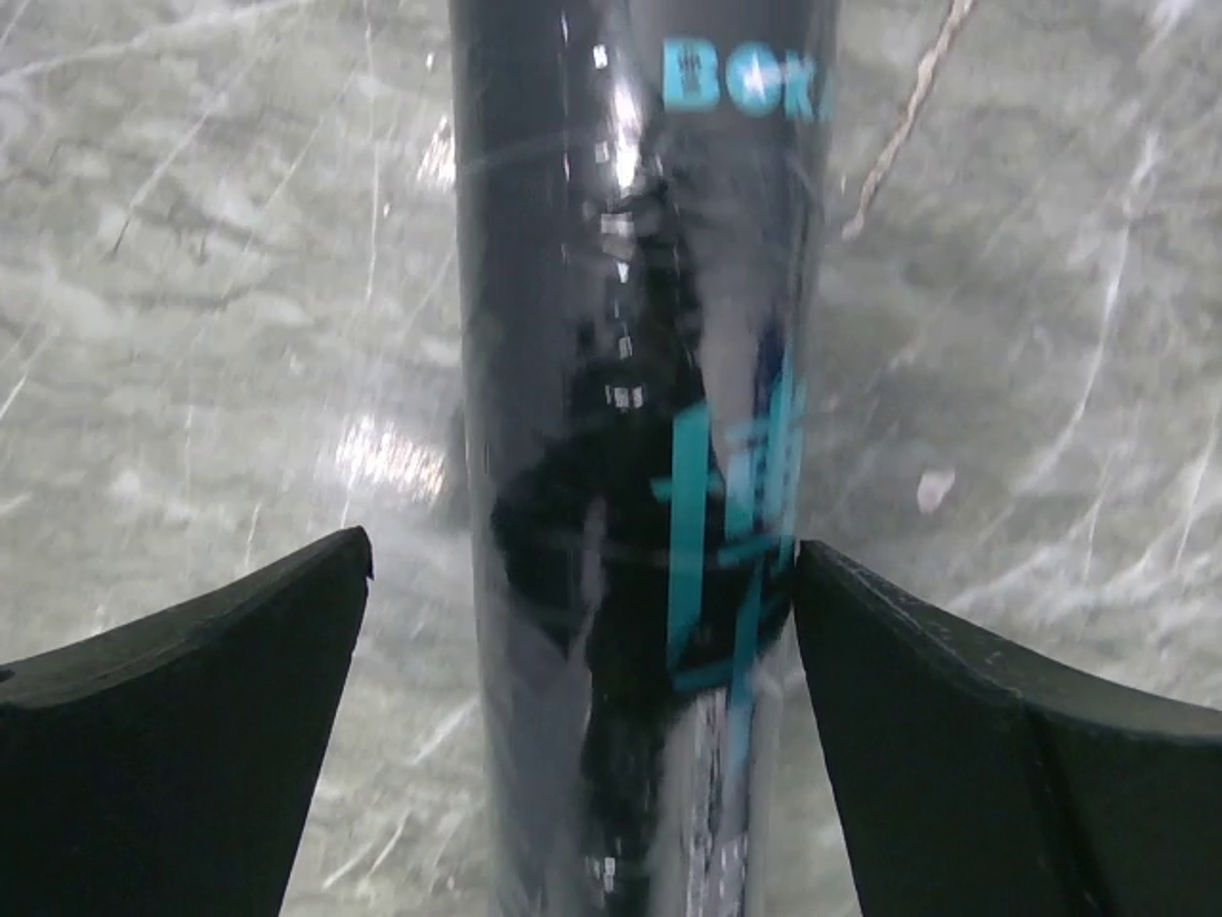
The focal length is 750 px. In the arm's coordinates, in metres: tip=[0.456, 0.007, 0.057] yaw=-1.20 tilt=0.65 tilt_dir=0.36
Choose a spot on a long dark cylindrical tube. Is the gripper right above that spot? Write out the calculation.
Long dark cylindrical tube: pixel (642, 138)
Where the gripper would land: (578, 552)
Gap right in the picture ≈ 0.011 m
Gap up in the picture ≈ 0.072 m
Picture right, in the arm's axes = (cos(yaw), sin(yaw)) = (cos(-1.20), sin(-1.20)) = (0.362, -0.932)
Picture up, in the arm's axes = (-sin(yaw), cos(yaw)) = (0.932, 0.362)
Move = gap right × picture right + gap up × picture up = 0.011 × (0.362, -0.932) + 0.072 × (0.932, 0.362) = (0.071, 0.016) m
New position = tip + move = (0.456, 0.007) + (0.071, 0.016) = (0.527, 0.023) m
Distance to move = √(0.071² + 0.016²) = 0.073 m
Lined up (within 0.02 m)? 0.073 ≥ 0.02, so no
